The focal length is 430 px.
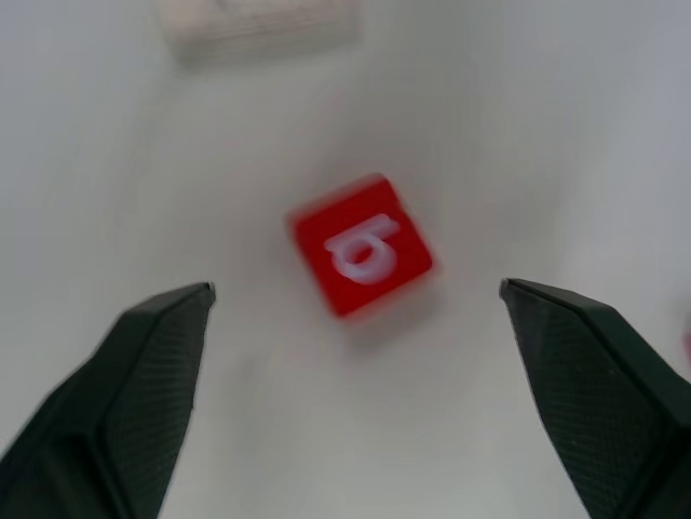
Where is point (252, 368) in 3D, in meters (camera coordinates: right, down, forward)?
(-0.022, 0.027, 0.106)

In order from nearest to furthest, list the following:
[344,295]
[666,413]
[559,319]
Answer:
1. [666,413]
2. [559,319]
3. [344,295]

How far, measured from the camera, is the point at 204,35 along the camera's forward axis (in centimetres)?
14.1

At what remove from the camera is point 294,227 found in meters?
0.116

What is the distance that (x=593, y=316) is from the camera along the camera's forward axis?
71 mm

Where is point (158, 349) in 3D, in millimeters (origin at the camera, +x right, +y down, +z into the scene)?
(-30, 15, 70)

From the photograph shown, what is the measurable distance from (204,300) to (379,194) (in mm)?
56

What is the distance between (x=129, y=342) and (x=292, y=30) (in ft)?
0.394

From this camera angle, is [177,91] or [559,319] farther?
[177,91]

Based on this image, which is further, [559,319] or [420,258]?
[420,258]

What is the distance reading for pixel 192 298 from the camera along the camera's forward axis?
0.297 feet

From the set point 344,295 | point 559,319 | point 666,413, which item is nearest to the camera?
point 666,413

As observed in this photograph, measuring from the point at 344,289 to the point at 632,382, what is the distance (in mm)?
65

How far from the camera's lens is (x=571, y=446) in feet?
0.241

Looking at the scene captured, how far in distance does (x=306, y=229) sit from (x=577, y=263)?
0.084 m

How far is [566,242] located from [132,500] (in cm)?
12.9

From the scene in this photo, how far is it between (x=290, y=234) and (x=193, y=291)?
3.7 cm

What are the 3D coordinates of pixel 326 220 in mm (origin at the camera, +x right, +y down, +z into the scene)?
(-3, -10, 116)

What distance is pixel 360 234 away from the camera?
11.4 cm

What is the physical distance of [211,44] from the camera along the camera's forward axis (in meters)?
0.141

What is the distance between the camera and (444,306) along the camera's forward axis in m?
0.118

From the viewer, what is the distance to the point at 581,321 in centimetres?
7.1
